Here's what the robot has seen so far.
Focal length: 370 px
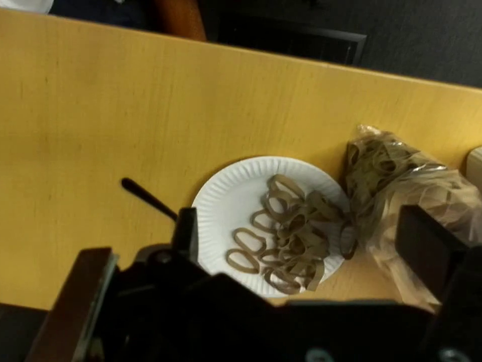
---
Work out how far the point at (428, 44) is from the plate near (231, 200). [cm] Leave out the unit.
101.2
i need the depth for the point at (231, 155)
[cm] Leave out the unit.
47.8
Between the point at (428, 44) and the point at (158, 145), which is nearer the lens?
point at (158, 145)
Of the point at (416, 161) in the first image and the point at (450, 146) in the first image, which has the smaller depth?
point at (416, 161) in the first image
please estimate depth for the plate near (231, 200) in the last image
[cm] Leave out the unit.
50.3
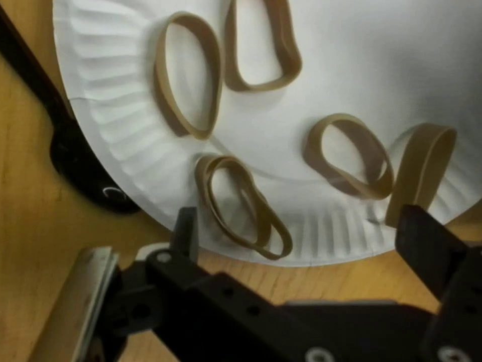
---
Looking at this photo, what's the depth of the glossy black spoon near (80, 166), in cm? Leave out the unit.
17.1
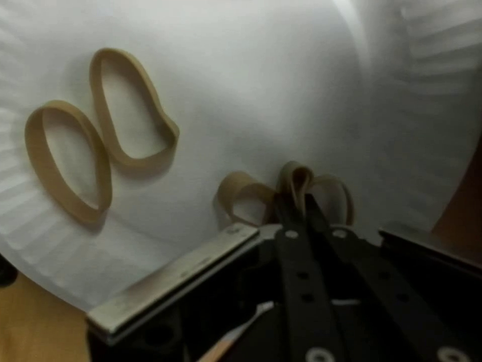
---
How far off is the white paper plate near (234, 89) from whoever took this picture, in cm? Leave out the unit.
15.8
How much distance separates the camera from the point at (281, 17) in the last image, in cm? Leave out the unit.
14.8
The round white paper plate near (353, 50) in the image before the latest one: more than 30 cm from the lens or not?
nope
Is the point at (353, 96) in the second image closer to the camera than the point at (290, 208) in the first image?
yep
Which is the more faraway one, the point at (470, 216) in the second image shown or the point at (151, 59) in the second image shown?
point at (470, 216) in the second image shown
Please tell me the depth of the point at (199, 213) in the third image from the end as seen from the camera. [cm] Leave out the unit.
50.7
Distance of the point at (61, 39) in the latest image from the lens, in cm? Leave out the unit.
14.8
